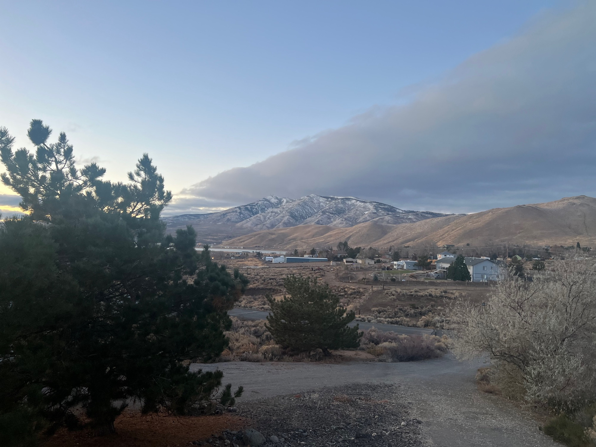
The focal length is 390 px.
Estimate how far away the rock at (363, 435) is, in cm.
856.2
